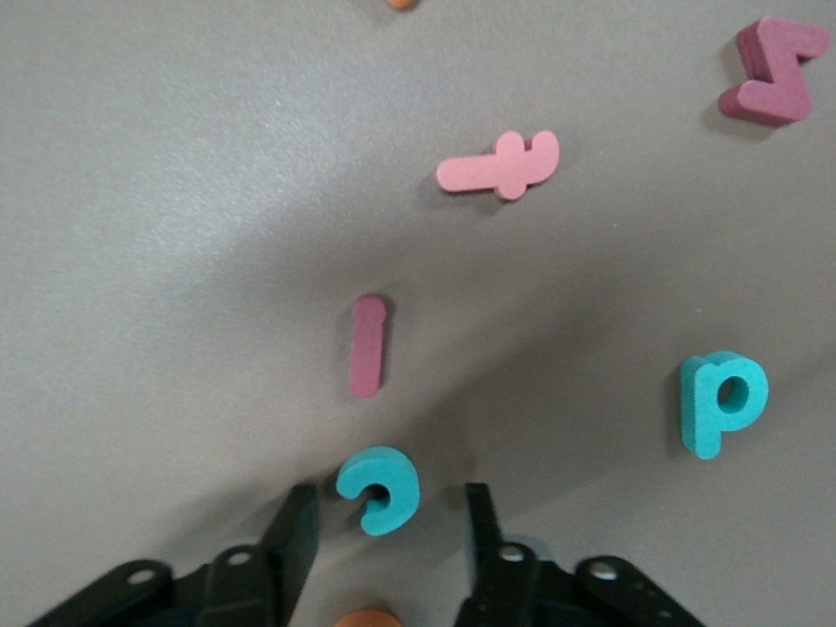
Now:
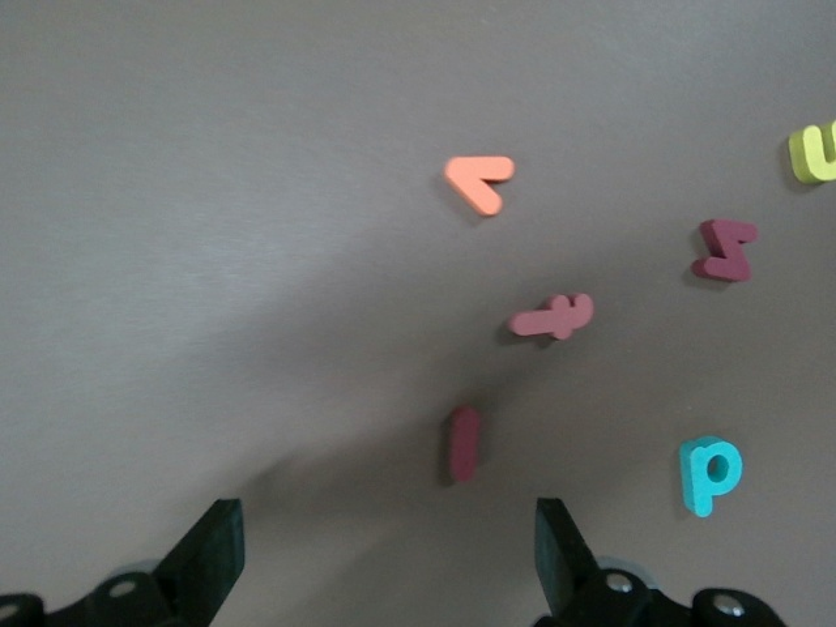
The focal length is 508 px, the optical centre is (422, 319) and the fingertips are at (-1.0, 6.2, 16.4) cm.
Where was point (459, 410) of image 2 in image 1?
[362, 300]
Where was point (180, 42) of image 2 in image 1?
out of view
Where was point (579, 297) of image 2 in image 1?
[539, 135]
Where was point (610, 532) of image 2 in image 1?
[573, 478]
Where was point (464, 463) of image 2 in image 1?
[365, 373]
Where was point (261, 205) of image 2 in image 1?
out of view
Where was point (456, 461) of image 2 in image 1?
[355, 371]
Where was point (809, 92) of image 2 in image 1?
out of view
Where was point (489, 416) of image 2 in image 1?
[407, 311]
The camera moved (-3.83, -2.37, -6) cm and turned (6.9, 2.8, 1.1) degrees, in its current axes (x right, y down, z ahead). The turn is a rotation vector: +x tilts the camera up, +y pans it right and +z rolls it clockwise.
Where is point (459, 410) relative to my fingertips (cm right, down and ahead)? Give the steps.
Match in image 1: (362, 300)
Lens distortion: small
With the camera's turn undone = (362, 300) rotated by (-6.9, -2.8, -1.1) degrees = (337, 363)
Shift in x = 337 - 459 = -122 px
Pixels from centre = 337 - 422 = -85 px
Depth = (focal length * move right - pixels from centre * move ahead) / shift = (508 * (-3.83) - (-85) * (-6)) / (-122) = (-1945.64 - 510) / (-122) = -2455.64 / (-122) = 20.1 cm
Right of the camera = (x - centre x) * depth / focal length = (459 - 422) * 20.1 / 508 = 1.5 cm
Down from the camera = (y - centre y) * depth / focal length = (410 - 319) * 20.1 / 508 = 3.6 cm
From the fingertips = (right, down, depth) - fingertips = (1.5, 3.6, 20.1) - (-1.0, 6.2, 16.4) = (2.5, -2.6, 3.7) cm
Would the fingertips close on that exact spot? no
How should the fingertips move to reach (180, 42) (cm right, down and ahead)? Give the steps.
Match in image 1: out of view, so can't triangulate
Depth: about 17.8 cm
Right of the camera: about -8.6 cm
Down from the camera: about -9.8 cm
From the fingertips = (right, down, depth) - fingertips = (-8.6, -9.8, 17.8) - (-1.0, 6.2, 16.4) = (-7.6, -16.0, 1.4) cm
Would the fingertips close on that exact spot? no
